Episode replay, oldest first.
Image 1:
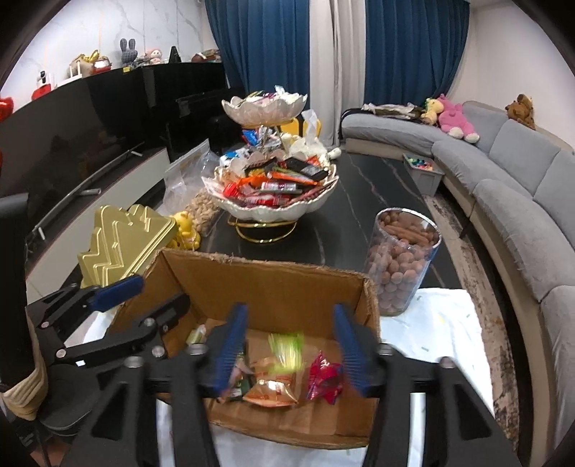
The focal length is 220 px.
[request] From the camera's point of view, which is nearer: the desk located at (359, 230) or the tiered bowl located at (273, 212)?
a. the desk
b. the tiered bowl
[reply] b
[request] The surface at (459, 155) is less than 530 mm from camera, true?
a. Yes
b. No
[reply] b
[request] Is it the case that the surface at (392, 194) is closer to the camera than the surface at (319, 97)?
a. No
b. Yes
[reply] b
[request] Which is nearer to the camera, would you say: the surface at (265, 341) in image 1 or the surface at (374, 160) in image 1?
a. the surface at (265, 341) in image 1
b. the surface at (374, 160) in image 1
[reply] a
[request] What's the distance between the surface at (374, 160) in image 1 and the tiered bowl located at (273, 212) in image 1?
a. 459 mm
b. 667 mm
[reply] b
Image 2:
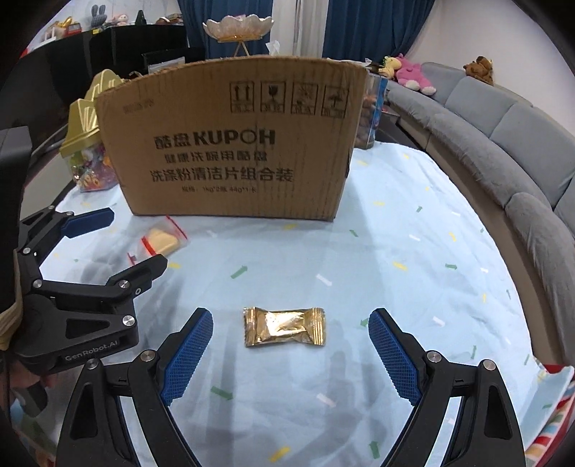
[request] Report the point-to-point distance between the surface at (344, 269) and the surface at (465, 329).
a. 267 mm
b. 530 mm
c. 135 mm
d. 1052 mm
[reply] c
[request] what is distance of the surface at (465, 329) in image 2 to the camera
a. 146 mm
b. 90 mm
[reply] a
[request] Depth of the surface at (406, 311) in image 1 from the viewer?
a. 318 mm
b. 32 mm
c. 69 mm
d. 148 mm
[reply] a
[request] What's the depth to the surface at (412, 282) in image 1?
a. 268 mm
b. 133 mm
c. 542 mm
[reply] a
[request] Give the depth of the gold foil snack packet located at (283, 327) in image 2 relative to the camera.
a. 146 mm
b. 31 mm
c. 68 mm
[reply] a
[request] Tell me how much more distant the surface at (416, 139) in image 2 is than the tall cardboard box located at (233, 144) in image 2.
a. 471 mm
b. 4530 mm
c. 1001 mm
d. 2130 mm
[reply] c
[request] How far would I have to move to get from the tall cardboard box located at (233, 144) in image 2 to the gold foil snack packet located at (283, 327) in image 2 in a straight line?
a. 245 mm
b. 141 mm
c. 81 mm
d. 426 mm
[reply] b
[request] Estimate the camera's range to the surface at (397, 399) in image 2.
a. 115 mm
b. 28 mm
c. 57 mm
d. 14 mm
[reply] a
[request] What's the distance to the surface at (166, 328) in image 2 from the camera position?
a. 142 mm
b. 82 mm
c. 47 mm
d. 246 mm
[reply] a
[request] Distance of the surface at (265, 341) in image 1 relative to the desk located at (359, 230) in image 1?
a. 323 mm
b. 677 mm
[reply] a
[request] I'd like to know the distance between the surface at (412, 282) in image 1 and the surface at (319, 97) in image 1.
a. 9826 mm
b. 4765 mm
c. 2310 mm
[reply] c
